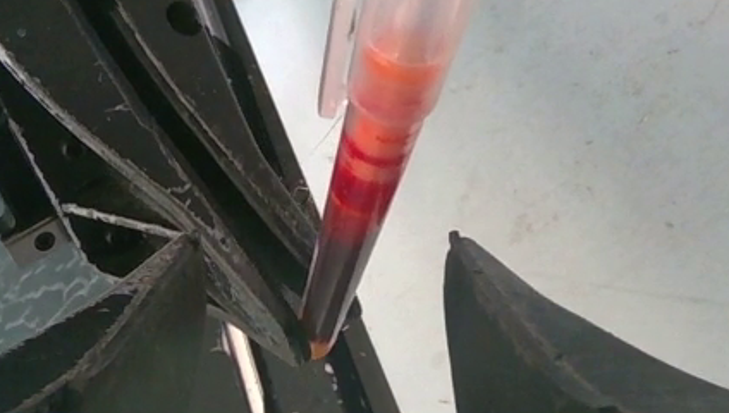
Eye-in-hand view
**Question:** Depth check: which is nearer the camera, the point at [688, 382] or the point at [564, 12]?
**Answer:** the point at [688, 382]

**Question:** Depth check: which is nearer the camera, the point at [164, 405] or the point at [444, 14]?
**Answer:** the point at [444, 14]

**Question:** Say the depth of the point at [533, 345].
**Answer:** around 9.2 cm

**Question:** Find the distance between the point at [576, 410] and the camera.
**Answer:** around 7.5 cm

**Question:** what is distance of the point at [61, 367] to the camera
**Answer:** around 8.1 cm

